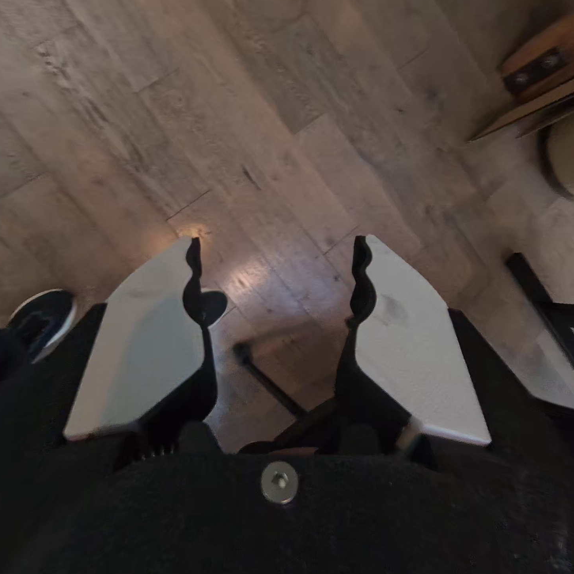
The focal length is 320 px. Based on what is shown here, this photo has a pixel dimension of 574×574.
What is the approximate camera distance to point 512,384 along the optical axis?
73mm

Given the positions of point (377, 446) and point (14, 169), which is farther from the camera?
point (14, 169)

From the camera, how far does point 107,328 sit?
8.1 centimetres

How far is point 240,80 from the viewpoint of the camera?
3.196 ft

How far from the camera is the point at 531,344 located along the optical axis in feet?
4.339

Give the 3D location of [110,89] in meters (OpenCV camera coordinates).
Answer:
(-0.526, -0.589, 0.876)

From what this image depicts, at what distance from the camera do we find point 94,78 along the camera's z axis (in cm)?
86.4

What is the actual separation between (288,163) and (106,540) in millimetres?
1083

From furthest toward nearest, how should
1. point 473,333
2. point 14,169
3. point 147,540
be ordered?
point 14,169 > point 473,333 > point 147,540

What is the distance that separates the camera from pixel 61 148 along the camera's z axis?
85.2 centimetres

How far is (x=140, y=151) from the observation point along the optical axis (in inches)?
35.70

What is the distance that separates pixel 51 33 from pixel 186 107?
0.410 meters

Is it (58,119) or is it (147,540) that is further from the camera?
(58,119)

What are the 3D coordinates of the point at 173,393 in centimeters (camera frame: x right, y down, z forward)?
(-2.4, 2.1, 6.8)

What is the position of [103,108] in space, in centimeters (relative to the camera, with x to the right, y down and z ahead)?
(-54.1, -53.1, 87.4)

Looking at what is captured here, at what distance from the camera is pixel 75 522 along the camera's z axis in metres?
0.047

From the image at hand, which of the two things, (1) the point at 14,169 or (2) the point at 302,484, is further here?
(1) the point at 14,169

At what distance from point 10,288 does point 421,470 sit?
1095mm

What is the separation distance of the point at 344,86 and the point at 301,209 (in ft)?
1.553

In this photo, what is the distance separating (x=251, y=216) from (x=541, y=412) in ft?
3.237

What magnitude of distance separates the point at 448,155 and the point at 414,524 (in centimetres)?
139.8

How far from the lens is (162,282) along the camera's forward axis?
9.7 cm

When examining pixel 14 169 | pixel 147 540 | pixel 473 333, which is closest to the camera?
pixel 147 540
